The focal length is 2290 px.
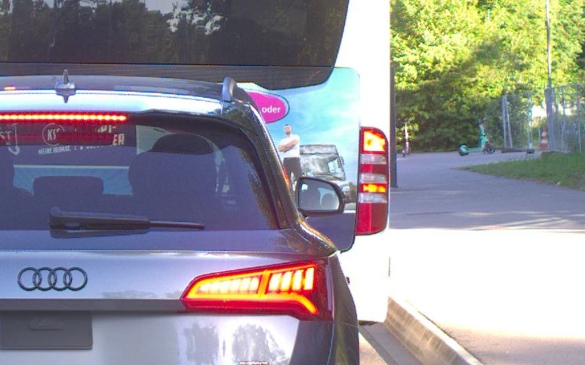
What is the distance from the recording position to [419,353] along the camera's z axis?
15.0 m

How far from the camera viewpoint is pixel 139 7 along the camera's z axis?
12.3 m

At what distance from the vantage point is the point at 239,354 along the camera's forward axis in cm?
658

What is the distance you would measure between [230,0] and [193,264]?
5806 mm

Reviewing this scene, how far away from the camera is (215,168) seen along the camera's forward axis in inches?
269

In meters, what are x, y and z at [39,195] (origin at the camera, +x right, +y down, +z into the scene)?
(-0.74, 0.04, 6.70)

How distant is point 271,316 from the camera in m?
6.63

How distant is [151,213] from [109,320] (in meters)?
0.67

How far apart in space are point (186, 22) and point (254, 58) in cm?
42

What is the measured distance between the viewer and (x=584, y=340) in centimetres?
1371

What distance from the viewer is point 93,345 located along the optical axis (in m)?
6.68

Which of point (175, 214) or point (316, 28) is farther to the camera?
point (316, 28)

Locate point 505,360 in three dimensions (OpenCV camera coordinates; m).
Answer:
(1.19, 0.98, 12.81)

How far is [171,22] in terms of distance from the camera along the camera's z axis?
1229 centimetres

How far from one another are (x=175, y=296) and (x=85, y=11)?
5.92m

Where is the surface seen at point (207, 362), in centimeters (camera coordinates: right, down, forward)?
(-24, 51, 658)

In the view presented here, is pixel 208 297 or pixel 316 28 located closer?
pixel 208 297

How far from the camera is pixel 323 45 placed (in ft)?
40.6

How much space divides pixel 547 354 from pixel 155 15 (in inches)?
116

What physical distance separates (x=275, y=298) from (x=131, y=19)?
5.77m
